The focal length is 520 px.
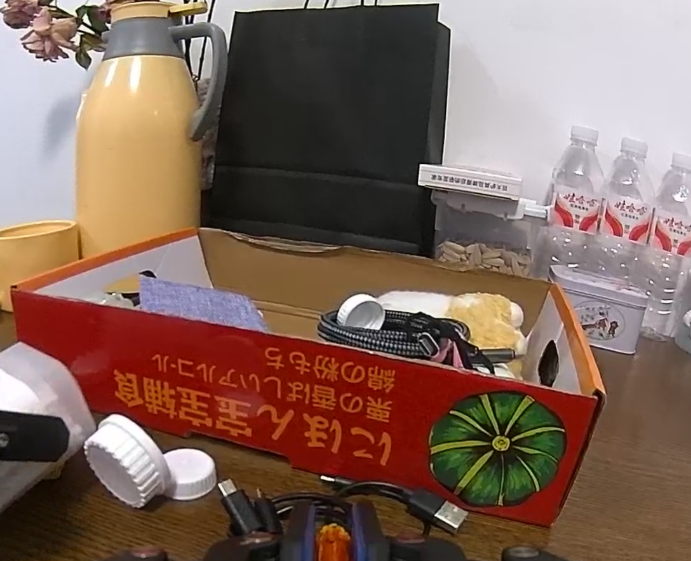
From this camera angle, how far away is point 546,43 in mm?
555

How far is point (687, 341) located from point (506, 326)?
1.207 feet

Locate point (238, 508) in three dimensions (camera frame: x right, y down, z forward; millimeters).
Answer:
(-41, 85, 181)

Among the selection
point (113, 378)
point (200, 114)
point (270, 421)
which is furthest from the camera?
point (200, 114)

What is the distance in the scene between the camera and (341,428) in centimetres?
22.4

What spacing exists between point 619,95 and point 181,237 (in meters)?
0.52

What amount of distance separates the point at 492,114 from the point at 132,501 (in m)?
0.57

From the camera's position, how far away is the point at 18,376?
18.9 cm

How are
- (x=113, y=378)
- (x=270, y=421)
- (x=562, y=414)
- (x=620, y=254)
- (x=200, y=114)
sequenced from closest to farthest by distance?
(x=562, y=414)
(x=270, y=421)
(x=113, y=378)
(x=200, y=114)
(x=620, y=254)

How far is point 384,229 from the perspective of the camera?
547 millimetres

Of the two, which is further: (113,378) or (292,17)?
(292,17)

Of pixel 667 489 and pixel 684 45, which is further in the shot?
pixel 684 45

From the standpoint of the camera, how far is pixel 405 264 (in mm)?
427

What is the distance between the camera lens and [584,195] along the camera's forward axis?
0.54 metres

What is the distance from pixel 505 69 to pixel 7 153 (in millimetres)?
883

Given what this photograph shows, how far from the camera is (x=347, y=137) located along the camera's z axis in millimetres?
546

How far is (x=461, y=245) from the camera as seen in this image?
518mm

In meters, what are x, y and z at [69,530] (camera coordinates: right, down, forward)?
(-0.116, 0.098, 0.176)

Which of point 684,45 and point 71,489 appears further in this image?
point 684,45

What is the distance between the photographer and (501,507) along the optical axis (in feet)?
0.69

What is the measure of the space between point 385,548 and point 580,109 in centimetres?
60.3

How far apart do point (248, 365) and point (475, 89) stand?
1.644 ft

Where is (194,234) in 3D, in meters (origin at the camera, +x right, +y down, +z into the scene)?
(-0.138, -0.046, 0.469)
